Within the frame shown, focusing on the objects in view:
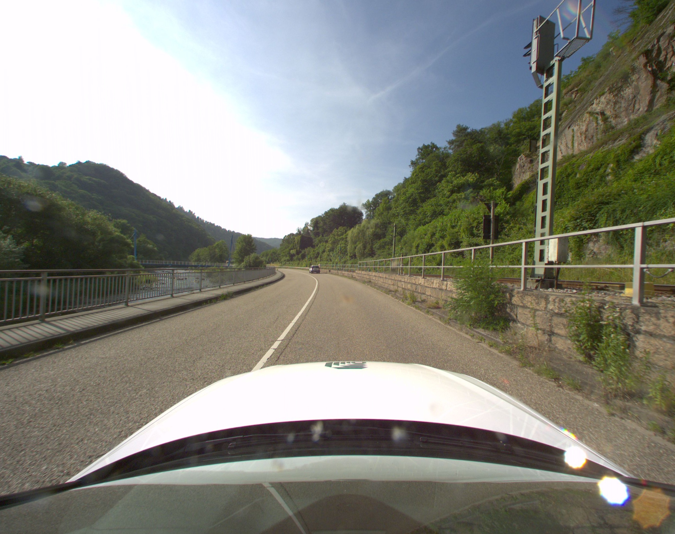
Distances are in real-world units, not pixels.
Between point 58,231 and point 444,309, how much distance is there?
6056 cm

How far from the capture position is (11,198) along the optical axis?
34.6 metres

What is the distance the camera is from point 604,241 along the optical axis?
1198 cm

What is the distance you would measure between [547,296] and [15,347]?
9.30 meters

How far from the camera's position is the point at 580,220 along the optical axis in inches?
508

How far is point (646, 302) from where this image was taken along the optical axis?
10.4ft

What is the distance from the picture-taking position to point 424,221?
4756cm

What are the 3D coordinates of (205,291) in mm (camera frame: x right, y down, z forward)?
(-7069, 1338, 13005)

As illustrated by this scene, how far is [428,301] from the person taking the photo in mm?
8757

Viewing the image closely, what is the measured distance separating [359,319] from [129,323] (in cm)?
610

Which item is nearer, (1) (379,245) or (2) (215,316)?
(2) (215,316)

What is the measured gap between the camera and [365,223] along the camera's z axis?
64.1 metres

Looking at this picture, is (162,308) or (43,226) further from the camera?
(43,226)

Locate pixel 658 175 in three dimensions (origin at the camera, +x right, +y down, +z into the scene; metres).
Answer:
(14.51, -4.08, 11.58)

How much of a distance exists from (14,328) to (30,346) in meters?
1.33

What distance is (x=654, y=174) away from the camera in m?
11.7

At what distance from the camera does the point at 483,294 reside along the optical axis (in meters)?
5.87

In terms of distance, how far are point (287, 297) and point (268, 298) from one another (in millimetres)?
888

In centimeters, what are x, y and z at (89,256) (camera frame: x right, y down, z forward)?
(-5055, -173, 5061)

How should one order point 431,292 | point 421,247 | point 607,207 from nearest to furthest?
point 431,292, point 607,207, point 421,247

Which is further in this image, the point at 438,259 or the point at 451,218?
the point at 451,218

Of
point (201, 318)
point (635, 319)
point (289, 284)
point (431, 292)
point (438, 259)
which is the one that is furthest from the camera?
point (438, 259)

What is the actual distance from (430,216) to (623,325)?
4652 cm
